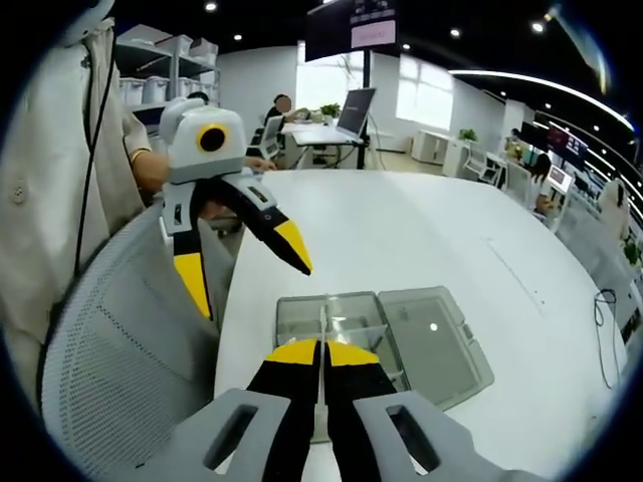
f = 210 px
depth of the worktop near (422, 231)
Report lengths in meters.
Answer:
0.446
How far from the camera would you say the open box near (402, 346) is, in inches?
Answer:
8.0
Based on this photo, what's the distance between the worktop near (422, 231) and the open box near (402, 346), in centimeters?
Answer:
31.5
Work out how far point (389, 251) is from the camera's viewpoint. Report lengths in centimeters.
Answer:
38.6
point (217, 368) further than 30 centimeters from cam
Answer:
No
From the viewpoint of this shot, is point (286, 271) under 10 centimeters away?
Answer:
No
